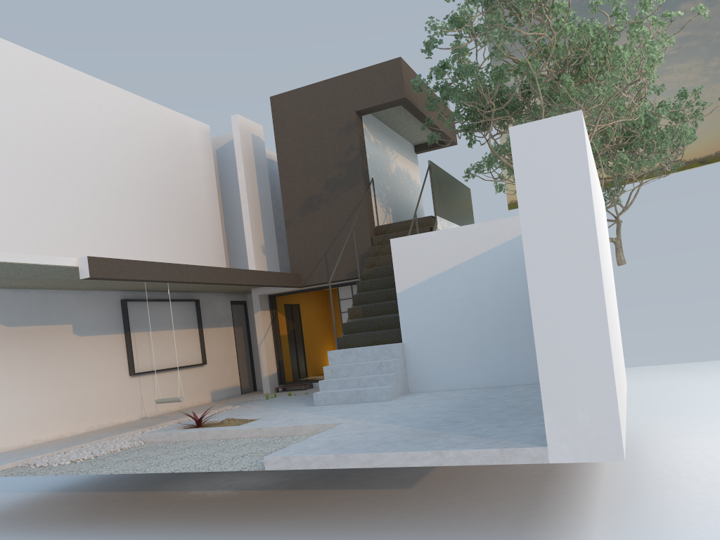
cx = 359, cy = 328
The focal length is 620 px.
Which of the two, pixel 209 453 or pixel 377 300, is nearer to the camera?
pixel 209 453

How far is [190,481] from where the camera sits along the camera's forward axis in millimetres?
8303

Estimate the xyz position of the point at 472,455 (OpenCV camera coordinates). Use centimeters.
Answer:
(82, 92, 453)

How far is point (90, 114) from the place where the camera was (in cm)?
1024

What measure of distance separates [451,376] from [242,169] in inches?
268

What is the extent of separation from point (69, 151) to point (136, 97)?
2135 mm

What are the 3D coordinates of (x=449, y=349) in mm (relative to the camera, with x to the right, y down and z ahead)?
(1257, 286, 8702)

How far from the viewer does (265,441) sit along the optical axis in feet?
22.4

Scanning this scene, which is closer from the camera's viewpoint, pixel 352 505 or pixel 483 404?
pixel 352 505

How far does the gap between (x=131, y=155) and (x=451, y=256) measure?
6195 millimetres

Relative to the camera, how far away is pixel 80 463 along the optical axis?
6.85m

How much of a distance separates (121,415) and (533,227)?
803cm

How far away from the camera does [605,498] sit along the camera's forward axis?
544 cm

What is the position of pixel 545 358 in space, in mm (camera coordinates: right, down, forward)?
(1287, 209, 4295)

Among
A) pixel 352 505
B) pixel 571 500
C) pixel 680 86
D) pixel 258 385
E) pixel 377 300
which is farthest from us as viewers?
pixel 680 86

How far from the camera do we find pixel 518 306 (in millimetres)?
8306

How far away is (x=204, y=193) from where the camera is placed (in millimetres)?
12860

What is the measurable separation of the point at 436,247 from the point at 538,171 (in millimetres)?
4460

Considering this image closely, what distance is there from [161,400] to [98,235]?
10.1ft

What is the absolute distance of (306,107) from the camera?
11.8 m

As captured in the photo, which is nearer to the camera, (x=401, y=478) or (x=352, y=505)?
(x=352, y=505)

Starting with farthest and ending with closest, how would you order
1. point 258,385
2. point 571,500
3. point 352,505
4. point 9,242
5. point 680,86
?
point 680,86 > point 258,385 > point 9,242 > point 352,505 > point 571,500

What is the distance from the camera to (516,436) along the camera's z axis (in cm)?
483
